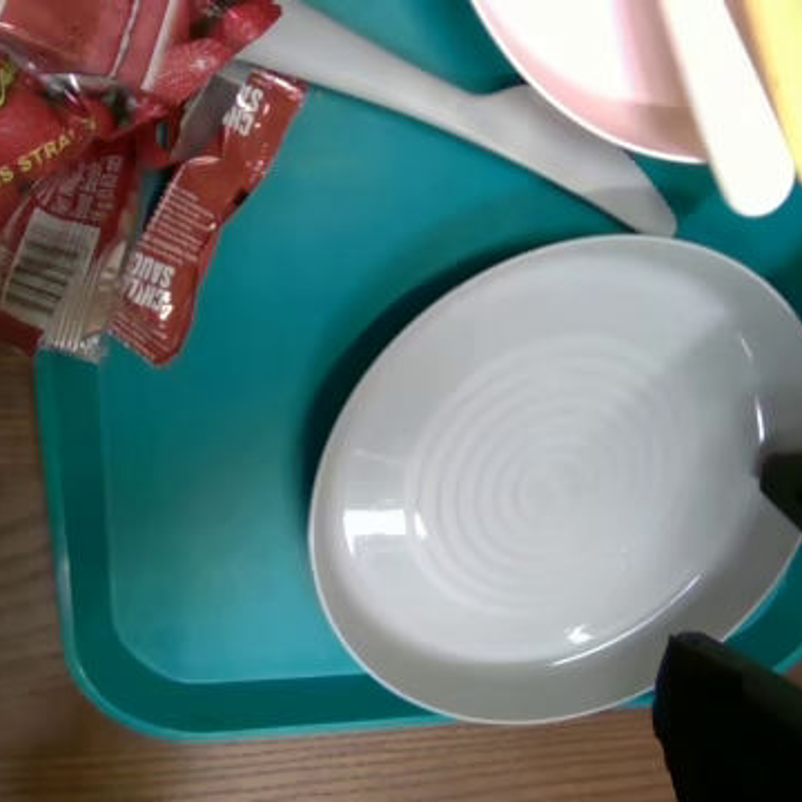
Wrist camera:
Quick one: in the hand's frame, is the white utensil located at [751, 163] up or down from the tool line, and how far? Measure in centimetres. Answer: up 4.4 centimetres
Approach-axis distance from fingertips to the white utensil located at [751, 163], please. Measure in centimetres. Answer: roughly 13.8 centimetres
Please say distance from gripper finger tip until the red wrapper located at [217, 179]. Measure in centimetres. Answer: roughly 14.5 centimetres
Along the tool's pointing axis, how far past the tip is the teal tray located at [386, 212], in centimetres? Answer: roughly 15.5 centimetres
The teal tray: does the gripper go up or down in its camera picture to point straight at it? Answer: up
